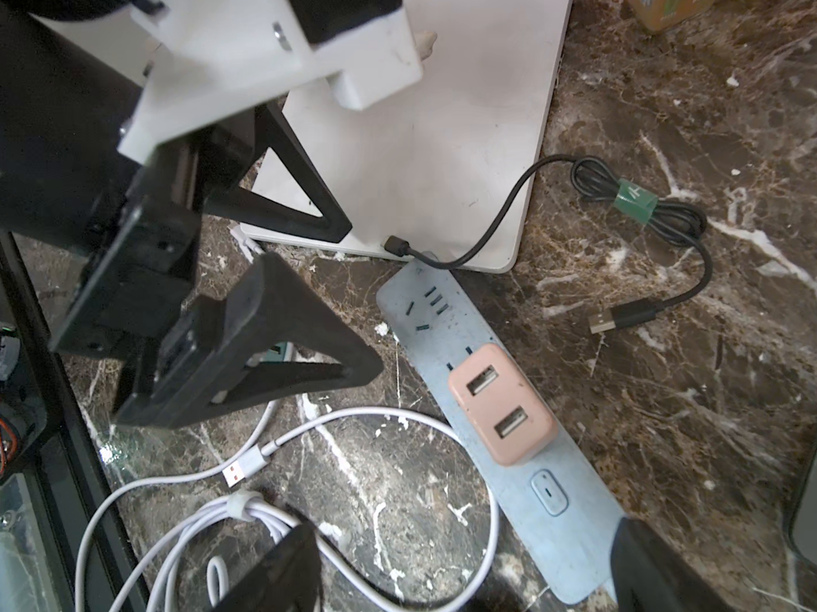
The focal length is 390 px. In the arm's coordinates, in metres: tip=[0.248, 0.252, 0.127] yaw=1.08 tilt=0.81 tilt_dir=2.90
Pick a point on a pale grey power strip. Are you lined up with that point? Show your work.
Pale grey power strip: pixel (564, 528)
Where the gripper would land, going straight down: (519, 503)
Offset right in the picture ≈ 0.019 m
Offset up in the picture ≈ -0.009 m
Picture right, in the arm's axes = (cos(yaw), sin(yaw)) = (cos(1.08), sin(1.08)) = (0.471, 0.882)
Picture up, in the arm's axes = (-sin(yaw), cos(yaw)) = (-0.882, 0.471)
Move = offset right × picture right + offset up × picture up = 0.019 × (0.471, 0.882) + (-0.009) × (-0.882, 0.471) = (0.017, 0.013) m
New position = tip + move = (0.248, 0.252) + (0.017, 0.013) = (0.265, 0.265) m
Distance to move = √(0.017² + 0.013²) = 0.021 m
Lined up (within 0.02 m)? 0.021 ≥ 0.02, so no
